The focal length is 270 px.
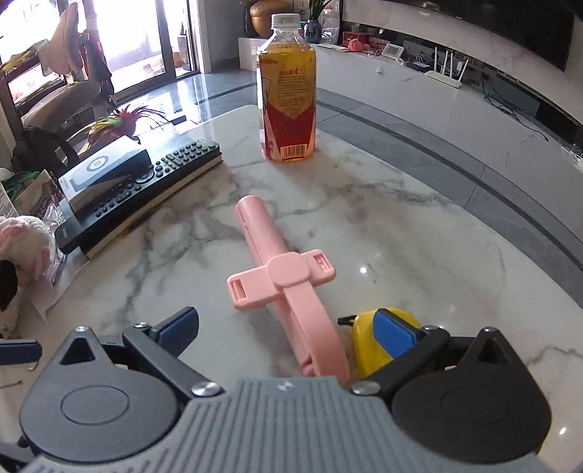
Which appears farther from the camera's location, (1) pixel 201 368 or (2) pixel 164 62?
(2) pixel 164 62

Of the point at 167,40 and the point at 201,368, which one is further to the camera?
the point at 167,40

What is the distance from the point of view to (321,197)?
290 millimetres

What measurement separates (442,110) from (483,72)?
379 millimetres

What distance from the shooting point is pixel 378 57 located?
4.082 ft

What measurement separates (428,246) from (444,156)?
1.131 meters

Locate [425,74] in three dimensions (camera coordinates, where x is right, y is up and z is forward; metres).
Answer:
(0.711, 0.881, 1.069)

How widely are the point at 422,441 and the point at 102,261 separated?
0.293 m

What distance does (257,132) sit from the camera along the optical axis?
15.15 inches

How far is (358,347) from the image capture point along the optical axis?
0.171m

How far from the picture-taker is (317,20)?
135.4cm

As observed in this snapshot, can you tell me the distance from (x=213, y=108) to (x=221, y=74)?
771 millimetres

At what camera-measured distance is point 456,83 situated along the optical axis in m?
1.016

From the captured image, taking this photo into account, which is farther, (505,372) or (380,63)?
(380,63)

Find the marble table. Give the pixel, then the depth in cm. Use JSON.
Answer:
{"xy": [419, 237], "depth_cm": 25.4}

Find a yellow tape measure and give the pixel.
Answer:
(368,338)

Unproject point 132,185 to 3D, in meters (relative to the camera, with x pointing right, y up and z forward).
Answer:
(-0.173, 0.067, 0.267)

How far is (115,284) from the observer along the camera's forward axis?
219mm

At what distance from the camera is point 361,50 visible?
1.319m

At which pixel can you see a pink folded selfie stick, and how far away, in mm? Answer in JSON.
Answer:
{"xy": [270, 247], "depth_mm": 210}
